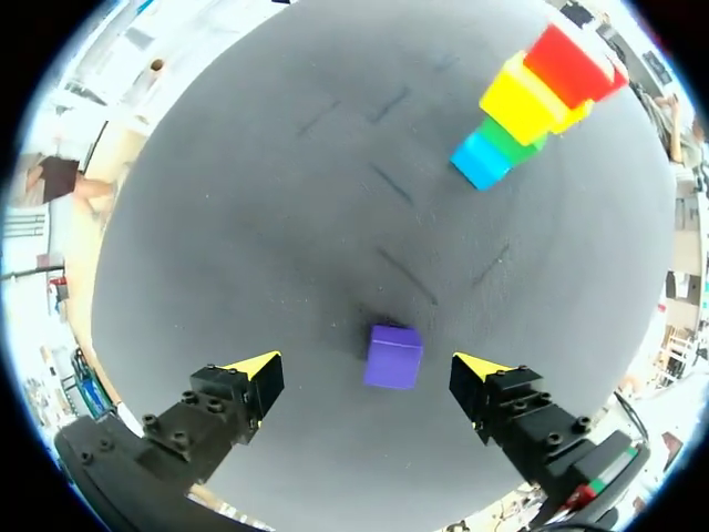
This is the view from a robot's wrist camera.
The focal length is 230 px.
[INFO] greater camera distance (the purple cube at pixel x=394, y=357, the point at x=195, y=286): the point at x=195, y=286
[INFO] the point at x=339, y=353 depth estimate: 157 mm
[INFO] the point at x=331, y=175 distance from viewpoint: 146 mm
[INFO] camera depth of the point at x=502, y=302: 149 mm
[INFO] the point at x=238, y=150 depth from viewpoint: 146 mm
[INFO] depth reading for the point at x=546, y=217: 141 mm
